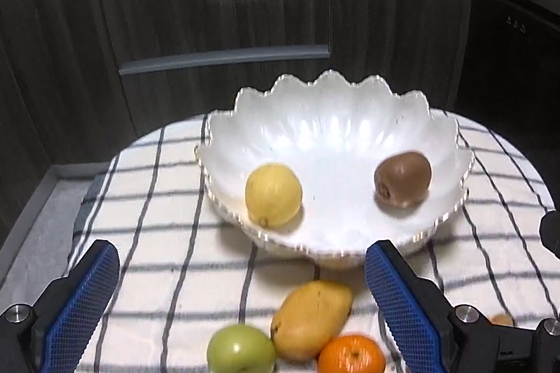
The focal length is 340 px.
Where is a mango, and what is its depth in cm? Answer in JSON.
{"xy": [311, 320], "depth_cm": 22.1}
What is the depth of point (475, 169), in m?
0.366
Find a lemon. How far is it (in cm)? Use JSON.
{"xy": [273, 194], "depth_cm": 30.5}
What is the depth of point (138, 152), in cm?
47.0
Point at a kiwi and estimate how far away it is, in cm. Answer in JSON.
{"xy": [403, 177], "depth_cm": 30.2}
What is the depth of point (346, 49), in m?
0.865
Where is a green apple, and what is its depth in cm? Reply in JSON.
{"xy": [241, 356], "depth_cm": 19.7}
